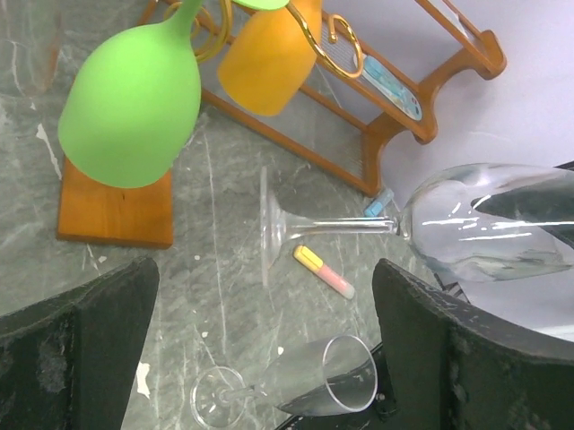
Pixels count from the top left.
### Depth estimate for the spot at pixel (33,323), please.
7.9 cm

### How far away does the spot at pixel (4,215) sit from the point where this was shot?
37.4 cm

### From the spot at pixel (473,397), how far is the spot at pixel (244,374)?
41.9 cm

### the camera and the spot at pixel (107,19) less than 30 cm apart? Answer yes or no.
no

### Given the spot at pixel (65,49) and the spot at pixel (291,134), return the one farther from the camera.
the spot at pixel (291,134)

